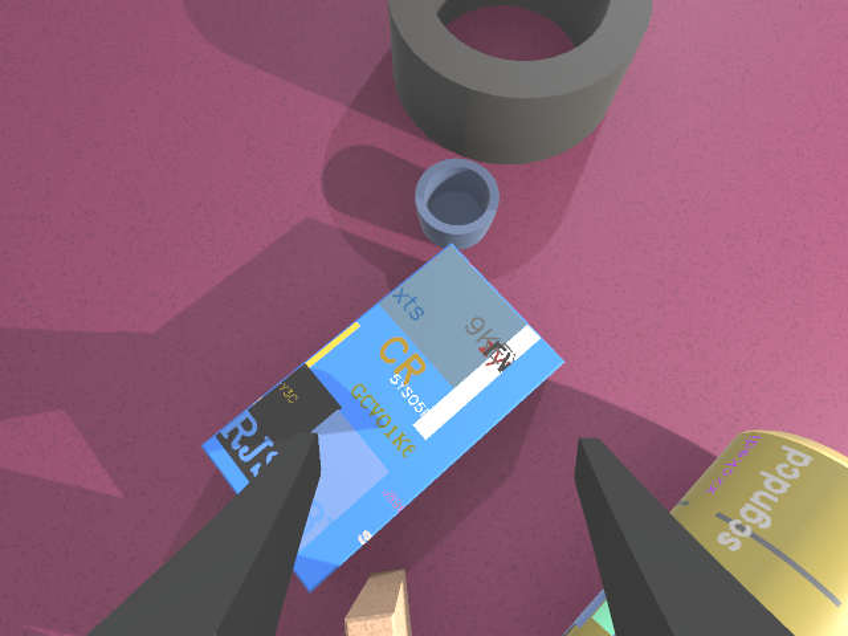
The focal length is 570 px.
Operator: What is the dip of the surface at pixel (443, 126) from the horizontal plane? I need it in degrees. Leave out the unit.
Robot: 90
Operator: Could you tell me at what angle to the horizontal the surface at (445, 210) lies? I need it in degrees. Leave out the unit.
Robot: 0
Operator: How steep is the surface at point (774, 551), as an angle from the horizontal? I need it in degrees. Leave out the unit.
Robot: 28
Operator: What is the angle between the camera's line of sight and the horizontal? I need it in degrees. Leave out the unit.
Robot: 74
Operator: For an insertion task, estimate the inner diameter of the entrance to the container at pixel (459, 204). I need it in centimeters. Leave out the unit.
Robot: 3
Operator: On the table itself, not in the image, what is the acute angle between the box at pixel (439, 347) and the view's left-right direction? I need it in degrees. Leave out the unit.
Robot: 41
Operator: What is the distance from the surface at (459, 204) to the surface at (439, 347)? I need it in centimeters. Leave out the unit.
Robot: 8
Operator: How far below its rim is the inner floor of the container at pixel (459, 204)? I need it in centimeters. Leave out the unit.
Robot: 2
